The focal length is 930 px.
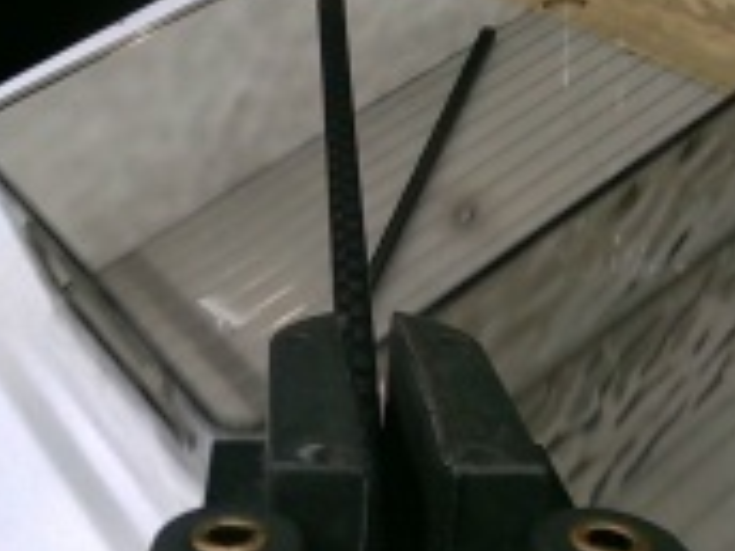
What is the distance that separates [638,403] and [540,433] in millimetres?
40

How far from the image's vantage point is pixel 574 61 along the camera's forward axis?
0.378m

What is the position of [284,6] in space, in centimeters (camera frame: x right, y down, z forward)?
(-3.0, -9.3, 32.4)

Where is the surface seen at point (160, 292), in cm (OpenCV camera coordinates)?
(-7.2, 0.6, 31.5)

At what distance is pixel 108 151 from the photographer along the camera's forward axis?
305mm

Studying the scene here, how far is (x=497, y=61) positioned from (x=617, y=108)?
0.177 ft

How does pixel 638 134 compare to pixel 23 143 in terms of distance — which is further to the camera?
pixel 638 134

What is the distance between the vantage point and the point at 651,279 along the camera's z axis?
0.849 ft

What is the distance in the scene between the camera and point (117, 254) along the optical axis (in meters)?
0.328

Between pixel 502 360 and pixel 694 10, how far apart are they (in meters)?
0.206

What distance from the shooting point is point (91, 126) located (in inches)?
11.67

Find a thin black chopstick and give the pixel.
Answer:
[339,194]

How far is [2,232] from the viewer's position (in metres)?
0.348

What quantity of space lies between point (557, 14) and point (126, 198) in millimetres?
200

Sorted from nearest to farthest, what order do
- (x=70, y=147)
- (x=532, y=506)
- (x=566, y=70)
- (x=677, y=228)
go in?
(x=532, y=506)
(x=677, y=228)
(x=70, y=147)
(x=566, y=70)

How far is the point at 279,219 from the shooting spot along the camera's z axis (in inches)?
13.10

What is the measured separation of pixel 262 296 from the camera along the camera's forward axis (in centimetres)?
30.9

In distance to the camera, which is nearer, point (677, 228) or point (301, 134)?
point (677, 228)
